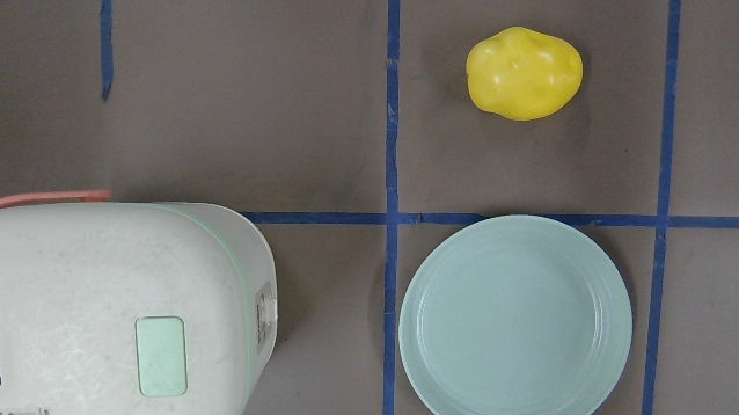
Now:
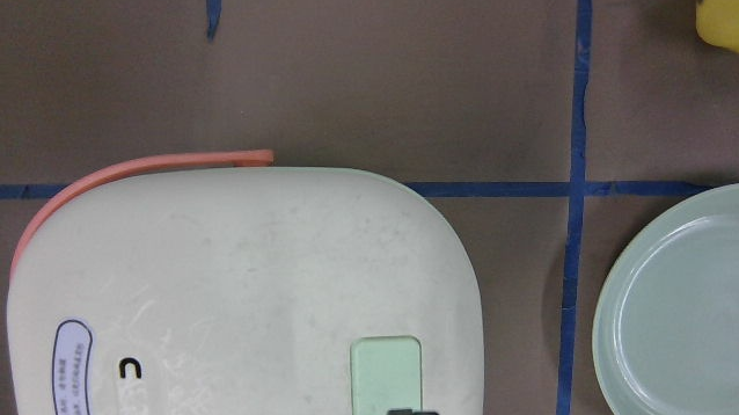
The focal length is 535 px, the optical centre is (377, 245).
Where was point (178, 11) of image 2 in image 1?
[80, 77]
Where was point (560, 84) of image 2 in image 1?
[375, 137]
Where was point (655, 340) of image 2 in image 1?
[453, 338]
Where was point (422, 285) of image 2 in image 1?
[183, 282]
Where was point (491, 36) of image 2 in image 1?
[321, 100]
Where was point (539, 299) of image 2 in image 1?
[365, 305]
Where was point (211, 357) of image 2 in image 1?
[42, 329]
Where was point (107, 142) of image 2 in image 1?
[23, 177]
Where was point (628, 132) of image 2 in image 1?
[429, 175]
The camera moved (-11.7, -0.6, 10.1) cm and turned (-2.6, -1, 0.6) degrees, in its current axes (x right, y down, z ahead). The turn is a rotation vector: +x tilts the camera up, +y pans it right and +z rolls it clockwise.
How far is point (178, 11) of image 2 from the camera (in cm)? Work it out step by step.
Match in image 1: (80, 77)
Lens distortion: small
Corrected for the turn = (80, 77) rotated by (2.6, 1, -0.6) degrees = (86, 55)
Parallax in x = 86 − 178 = -92 px
Pixels from centre = 86 − 377 = -291 px
Depth = (focal length × move right − pixels from centre × move ahead) ÷ parallax = (535 × (-11.7) − (-291) × 10.1) ÷ (-92) = (-6259.5 − (-2939.1)) ÷ (-92) = -3320.4 ÷ (-92) = 36.1 cm
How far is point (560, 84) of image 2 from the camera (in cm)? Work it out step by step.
Match in image 1: (375, 137)
Lens distortion: small
Corrected for the turn = (375, 137) rotated by (2.6, 1, -0.6) degrees = (383, 111)
Parallax in x = 383 − 560 = -177 px
Pixels from centre = 383 − 377 = 6 px
Depth = (focal length × move right − pixels from centre × move ahead) ÷ parallax = (535 × (-11.7) − 6 × 10.1) ÷ (-177) = (-6259.5 − 60.6) ÷ (-177) = -6320.1 ÷ (-177) = 35.7 cm
